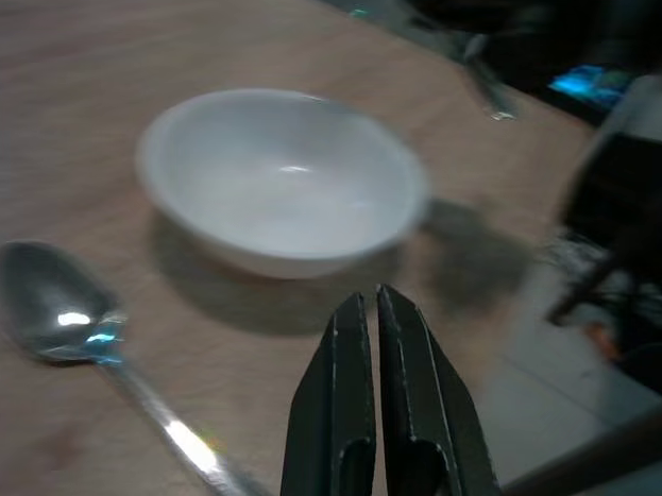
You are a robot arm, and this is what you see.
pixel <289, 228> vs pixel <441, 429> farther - pixel <289, 228>
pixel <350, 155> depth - 28.5 cm
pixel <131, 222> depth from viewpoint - 22.7 cm
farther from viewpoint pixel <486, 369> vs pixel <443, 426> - pixel <486, 369>
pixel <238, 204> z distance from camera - 24.7 cm
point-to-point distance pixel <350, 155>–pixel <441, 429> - 23.5 cm
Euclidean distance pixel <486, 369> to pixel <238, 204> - 15.9 cm
